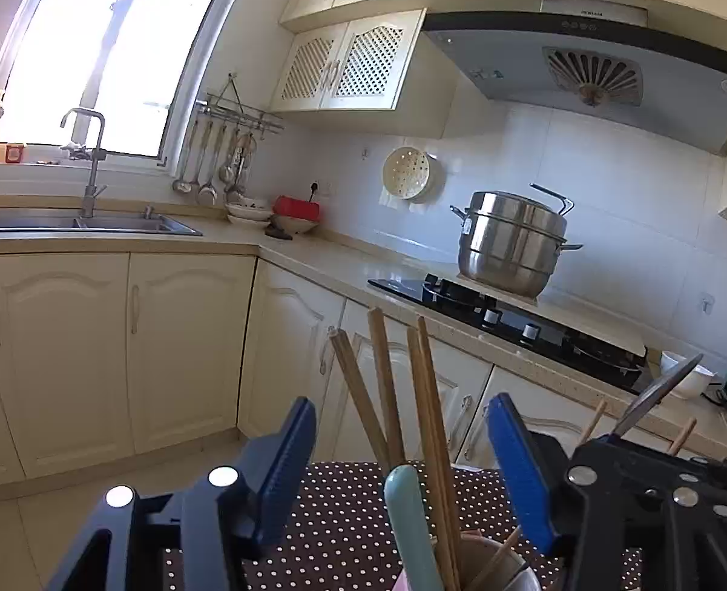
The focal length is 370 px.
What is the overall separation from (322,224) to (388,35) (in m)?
0.941

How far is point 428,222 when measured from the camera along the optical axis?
1418 mm

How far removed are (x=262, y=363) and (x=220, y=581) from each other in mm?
1183

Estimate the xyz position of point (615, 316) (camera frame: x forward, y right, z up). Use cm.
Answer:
(97.8, 78.9, -6.2)

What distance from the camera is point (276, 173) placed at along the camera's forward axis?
1.716m

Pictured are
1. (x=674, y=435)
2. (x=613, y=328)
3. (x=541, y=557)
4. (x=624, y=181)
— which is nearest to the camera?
(x=541, y=557)

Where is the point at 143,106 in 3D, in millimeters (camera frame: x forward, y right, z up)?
(1201, -931, 782)

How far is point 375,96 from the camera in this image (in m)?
1.179

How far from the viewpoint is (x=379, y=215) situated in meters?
1.570

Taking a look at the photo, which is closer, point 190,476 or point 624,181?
point 624,181

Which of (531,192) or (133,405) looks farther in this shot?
(531,192)

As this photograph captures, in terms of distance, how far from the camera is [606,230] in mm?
984

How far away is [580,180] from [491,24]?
0.592 metres

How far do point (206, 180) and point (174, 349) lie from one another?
2.617ft

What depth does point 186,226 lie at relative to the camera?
1.170 m

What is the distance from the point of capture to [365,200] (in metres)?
1.613

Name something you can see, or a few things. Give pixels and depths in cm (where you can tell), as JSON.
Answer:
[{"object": "pale green handle", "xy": [413, 528], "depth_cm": 14.0}, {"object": "cabinets", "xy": [65, 353]}]

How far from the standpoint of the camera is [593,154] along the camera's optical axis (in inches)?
39.06
